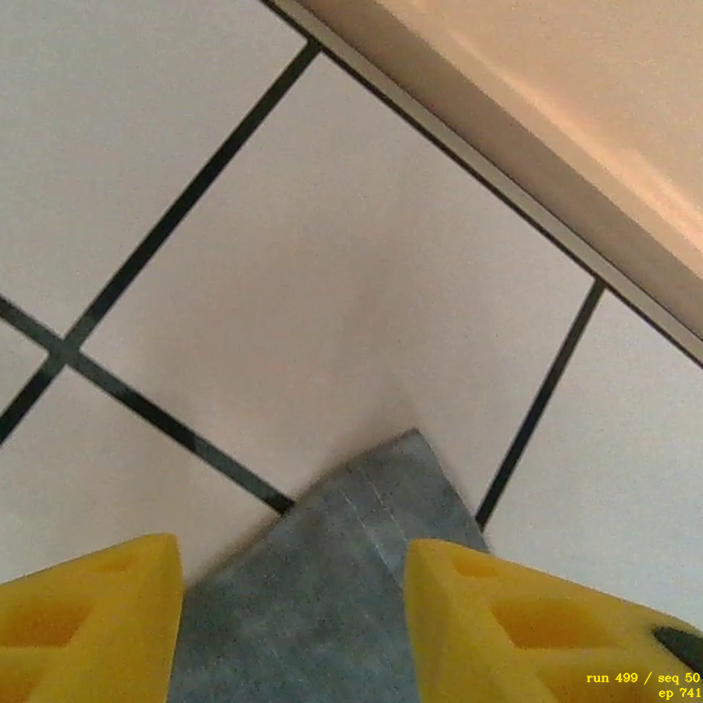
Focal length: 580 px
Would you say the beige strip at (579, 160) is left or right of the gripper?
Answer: Right.
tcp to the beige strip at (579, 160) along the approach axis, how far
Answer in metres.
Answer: 0.086 m.
